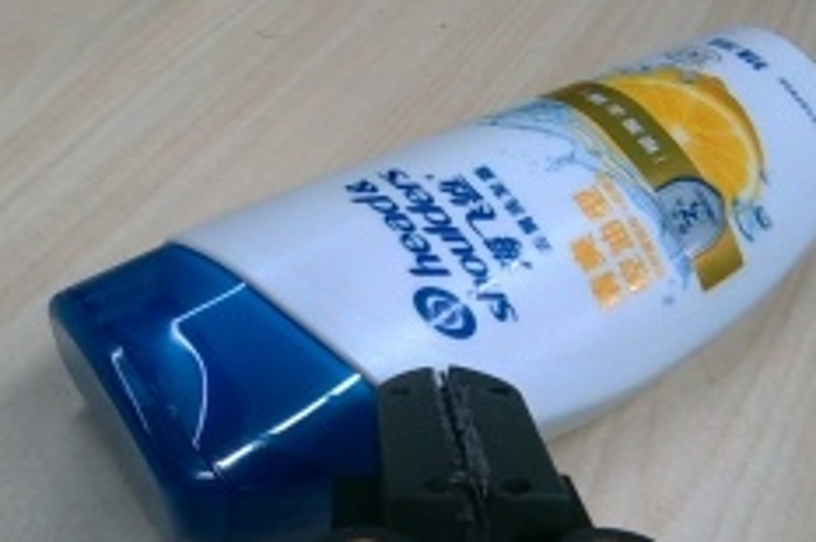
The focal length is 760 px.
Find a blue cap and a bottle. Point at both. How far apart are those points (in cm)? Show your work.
Blue cap: pixel (236, 407), depth: about 10.9 cm
Bottle: pixel (537, 250), depth: about 12.9 cm
Gap across the image: about 5.4 cm
Depth gap = 12.9 - 10.9 = 2.0 cm
Straight-line distance = sqrt(gap across the image^2 + depth gap^2) = sqrt(5.4^2 + 2.0^2) = 5.8 cm
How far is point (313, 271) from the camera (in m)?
0.119
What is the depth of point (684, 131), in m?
0.148
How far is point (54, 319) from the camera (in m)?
0.097
